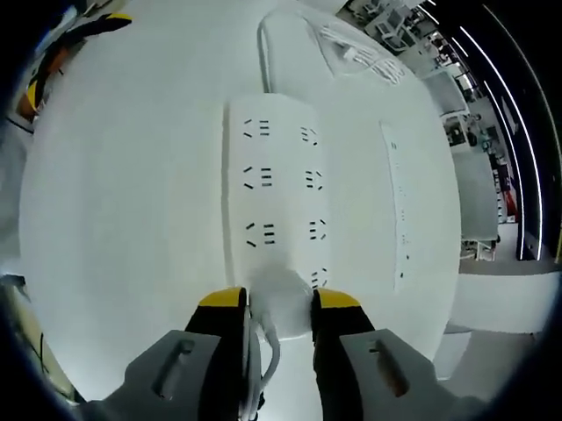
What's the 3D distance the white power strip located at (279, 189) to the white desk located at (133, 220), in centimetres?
13.5

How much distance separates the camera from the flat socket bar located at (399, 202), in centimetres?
26.4

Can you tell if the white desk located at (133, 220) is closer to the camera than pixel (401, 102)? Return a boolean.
true

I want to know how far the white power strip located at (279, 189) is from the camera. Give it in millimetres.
147

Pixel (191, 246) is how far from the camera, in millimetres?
150

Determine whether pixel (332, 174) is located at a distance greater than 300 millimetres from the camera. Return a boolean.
false

